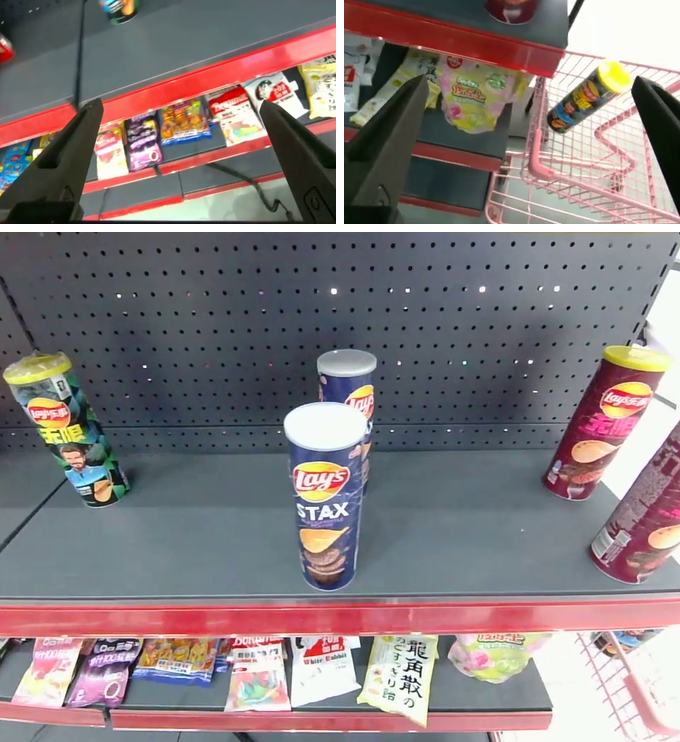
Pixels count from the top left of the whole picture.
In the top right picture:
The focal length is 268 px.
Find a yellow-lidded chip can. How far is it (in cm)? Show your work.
Location: (587, 97)
Edges: (576, 86), (598, 109)
Apparent size = sqrt((598 - 576)**2 + (109 - 86)**2) = 32 px
True size ~ 6.3 cm
Distance from the camera = focal length * true size / apparent size = 268 * 6.3 / 32 = 52.8 cm
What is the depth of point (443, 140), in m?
0.663
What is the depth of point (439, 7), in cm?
30.6
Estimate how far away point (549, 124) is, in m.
0.628
